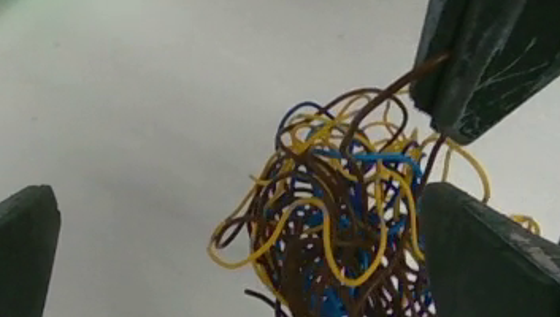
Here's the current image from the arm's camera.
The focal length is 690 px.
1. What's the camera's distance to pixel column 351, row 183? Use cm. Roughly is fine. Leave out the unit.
20
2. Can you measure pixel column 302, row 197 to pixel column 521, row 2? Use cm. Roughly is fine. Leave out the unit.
10
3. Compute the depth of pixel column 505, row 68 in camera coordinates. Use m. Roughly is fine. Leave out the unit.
0.12
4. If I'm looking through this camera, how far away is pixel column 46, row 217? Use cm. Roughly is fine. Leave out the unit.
14
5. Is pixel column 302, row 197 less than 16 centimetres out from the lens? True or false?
false
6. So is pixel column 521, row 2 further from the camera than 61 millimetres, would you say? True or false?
true
